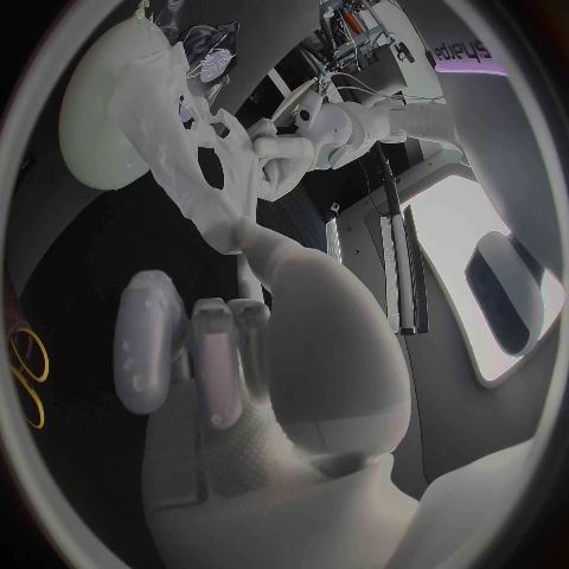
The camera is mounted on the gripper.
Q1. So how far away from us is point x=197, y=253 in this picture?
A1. It's about 0.74 m away.

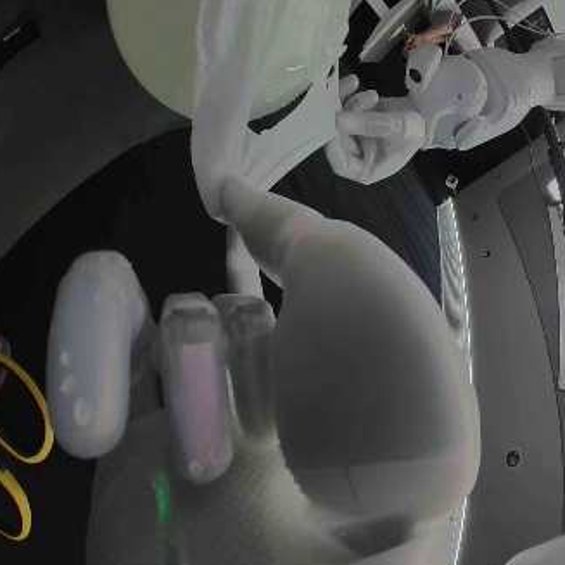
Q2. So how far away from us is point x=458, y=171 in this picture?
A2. It's about 2.12 m away.

